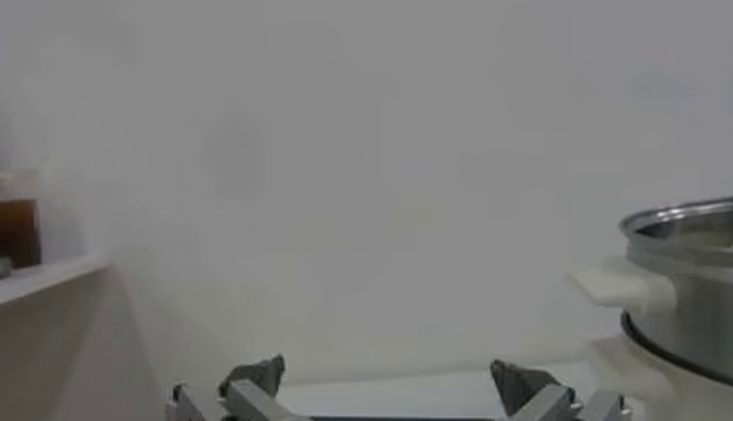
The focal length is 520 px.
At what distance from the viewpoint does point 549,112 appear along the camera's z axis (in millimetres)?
656

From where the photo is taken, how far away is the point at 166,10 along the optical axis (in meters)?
0.69

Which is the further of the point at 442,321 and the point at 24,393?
the point at 24,393

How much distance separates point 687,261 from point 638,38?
1.452 ft

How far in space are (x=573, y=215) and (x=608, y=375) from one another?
34.8 cm

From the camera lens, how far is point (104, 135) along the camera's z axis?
28.33 inches

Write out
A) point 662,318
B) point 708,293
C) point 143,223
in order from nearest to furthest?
point 708,293, point 662,318, point 143,223

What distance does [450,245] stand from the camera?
0.69 meters

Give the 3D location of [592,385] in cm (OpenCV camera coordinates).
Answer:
(26.6, 20.6, 60.1)

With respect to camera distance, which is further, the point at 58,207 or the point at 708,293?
the point at 58,207

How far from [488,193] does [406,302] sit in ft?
0.60

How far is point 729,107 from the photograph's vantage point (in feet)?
2.08

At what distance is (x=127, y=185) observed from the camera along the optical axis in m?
0.72

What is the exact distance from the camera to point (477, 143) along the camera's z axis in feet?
2.19

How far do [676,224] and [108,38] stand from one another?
70.0 centimetres

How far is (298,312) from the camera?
2.363 feet

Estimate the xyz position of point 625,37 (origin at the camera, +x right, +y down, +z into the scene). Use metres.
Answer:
(0.313, -0.208, 0.638)

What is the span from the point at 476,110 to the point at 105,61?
1.617 ft

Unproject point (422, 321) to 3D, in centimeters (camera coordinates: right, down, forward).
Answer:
(7.5, 15.1, 70.3)

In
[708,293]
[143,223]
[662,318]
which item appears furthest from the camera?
[143,223]

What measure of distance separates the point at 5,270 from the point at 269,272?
0.32 m

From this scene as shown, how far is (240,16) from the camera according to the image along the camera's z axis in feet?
2.24
